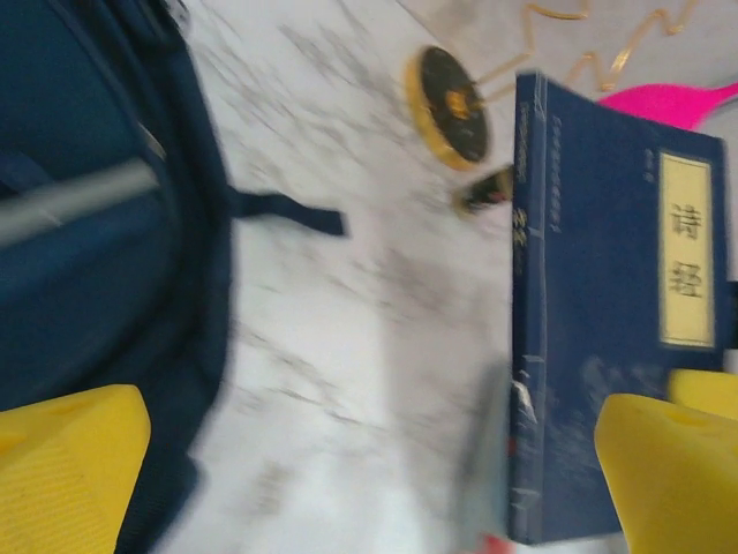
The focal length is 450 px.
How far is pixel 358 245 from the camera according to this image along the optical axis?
400 millimetres

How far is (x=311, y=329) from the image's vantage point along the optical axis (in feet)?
1.125

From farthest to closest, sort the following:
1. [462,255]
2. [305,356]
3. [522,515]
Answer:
[462,255]
[305,356]
[522,515]

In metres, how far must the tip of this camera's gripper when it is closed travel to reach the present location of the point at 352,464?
0.269

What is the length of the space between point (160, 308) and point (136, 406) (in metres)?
0.119

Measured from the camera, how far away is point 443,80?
21.43 inches

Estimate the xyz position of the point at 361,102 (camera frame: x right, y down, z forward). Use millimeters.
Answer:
(-6, -173, 452)

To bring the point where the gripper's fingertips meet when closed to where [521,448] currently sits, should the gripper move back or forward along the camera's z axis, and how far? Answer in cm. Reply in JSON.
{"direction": "forward", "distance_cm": 7.4}

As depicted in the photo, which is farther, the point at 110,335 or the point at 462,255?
the point at 462,255

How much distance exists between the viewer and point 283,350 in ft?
1.051

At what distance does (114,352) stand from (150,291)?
2.8 centimetres

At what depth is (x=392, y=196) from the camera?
1.482 ft

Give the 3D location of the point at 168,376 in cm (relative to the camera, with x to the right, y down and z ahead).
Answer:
(-9.2, 4.7, 20.8)

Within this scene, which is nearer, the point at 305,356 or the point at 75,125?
the point at 75,125

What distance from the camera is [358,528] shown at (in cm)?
32.9

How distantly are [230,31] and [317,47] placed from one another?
0.096 metres

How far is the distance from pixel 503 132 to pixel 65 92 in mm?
619

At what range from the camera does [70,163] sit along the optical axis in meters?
0.178

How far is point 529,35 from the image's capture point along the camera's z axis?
0.583m

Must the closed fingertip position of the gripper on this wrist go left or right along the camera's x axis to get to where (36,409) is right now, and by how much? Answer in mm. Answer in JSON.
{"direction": "left", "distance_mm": 60}

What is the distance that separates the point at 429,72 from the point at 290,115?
0.225m

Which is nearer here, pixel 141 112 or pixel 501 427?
pixel 141 112

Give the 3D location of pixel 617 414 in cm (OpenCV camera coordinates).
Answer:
(4.9, 2.7, 8.8)

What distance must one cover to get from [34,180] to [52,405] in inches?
4.85

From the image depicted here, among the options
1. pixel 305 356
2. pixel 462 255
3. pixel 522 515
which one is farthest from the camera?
pixel 462 255

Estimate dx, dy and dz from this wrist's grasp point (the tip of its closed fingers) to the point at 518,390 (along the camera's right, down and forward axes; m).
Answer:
(0.056, 0.014, 0.076)

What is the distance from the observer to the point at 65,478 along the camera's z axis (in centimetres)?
7.1
